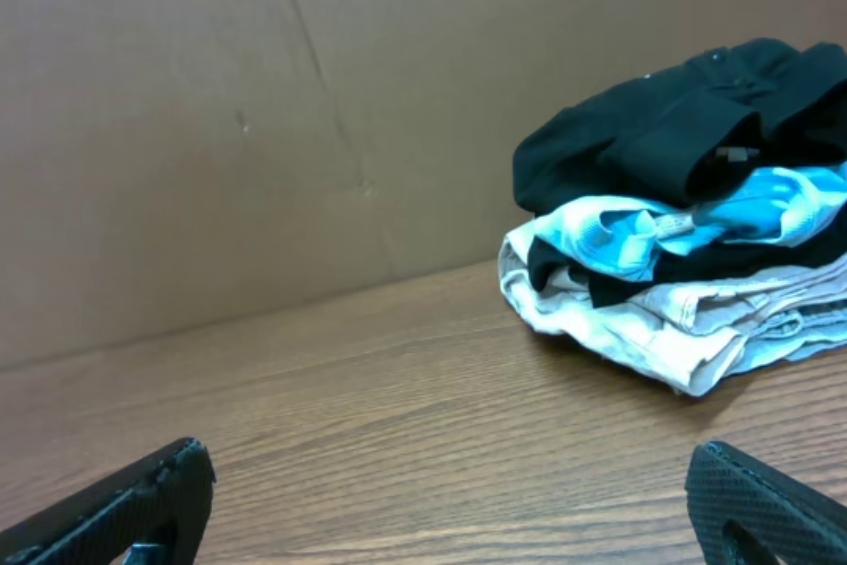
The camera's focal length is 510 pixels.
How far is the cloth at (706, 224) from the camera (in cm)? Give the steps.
Real span ≈ 18.0 cm
Endpoints: (557, 248), (844, 202)
Apparent span = √((844 - 557)² + (248 - 202)²) = 291 px
Depth = focal length × real span / apparent span = 510 × 18.0 / 291 = 31.5 cm
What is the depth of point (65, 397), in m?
0.605
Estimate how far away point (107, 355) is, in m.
0.692
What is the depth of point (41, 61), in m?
0.517
